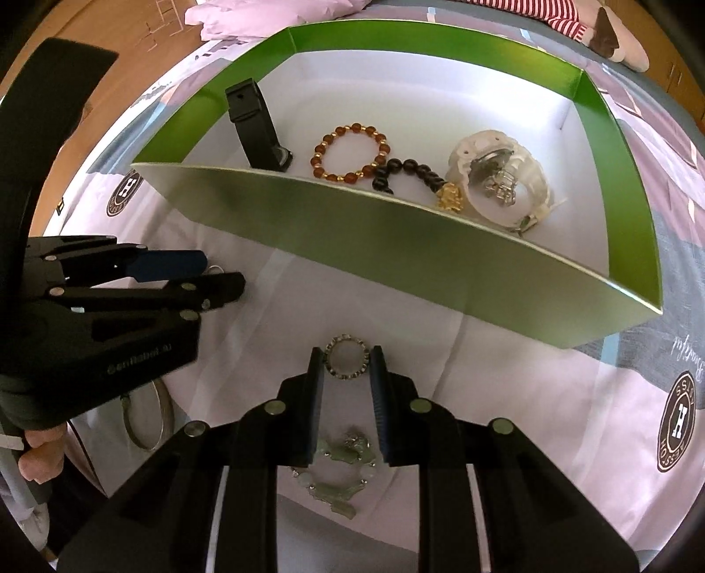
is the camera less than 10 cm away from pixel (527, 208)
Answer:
no
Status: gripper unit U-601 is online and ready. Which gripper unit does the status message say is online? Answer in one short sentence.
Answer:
The unit that is online is U-601.
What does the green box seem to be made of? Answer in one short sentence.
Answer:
It seems to be made of cardboard with a shiny green finish.
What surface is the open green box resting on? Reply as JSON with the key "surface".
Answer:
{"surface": "bed"}
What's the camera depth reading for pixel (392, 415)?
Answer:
~7.2 cm
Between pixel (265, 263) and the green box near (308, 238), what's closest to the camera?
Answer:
the green box near (308, 238)
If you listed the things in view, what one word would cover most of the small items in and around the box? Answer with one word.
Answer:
Jewellery
